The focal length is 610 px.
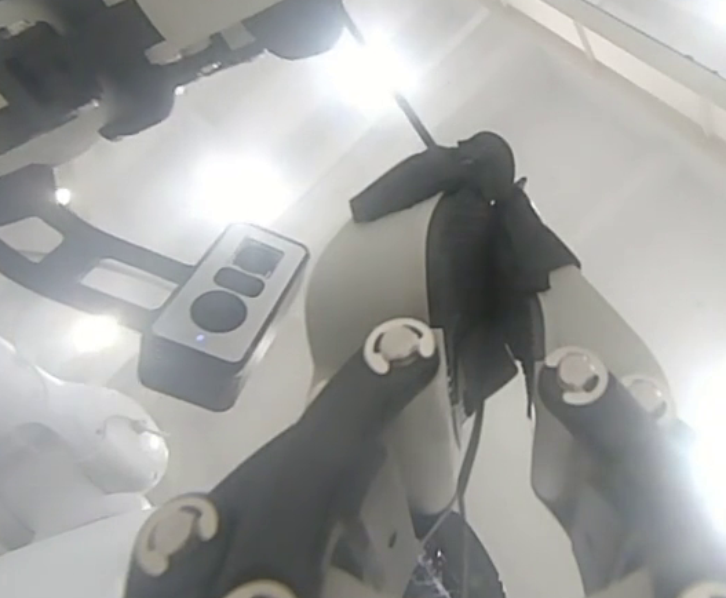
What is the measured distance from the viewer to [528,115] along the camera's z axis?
4.43m

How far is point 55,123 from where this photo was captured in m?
0.19

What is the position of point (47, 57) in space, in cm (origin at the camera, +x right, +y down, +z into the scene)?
(-7.8, -6.5, 17.6)

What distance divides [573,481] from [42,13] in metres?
0.17

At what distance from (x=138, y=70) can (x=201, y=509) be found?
133mm

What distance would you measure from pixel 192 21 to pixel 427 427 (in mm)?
125

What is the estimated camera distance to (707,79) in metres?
3.13

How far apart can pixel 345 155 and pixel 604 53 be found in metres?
2.12

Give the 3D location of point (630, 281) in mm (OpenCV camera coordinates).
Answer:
(1772, -113, 3760)

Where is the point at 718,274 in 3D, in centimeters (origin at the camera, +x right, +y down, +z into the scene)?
(220.4, -14.1, 341.3)

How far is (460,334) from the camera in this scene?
0.384 feet

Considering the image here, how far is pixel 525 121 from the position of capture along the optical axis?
443.7 centimetres

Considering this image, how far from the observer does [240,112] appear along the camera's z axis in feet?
17.48

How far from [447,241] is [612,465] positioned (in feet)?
0.18

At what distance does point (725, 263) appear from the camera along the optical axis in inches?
133.41

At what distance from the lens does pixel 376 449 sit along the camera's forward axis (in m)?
0.09

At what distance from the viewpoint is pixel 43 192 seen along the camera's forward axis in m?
0.24
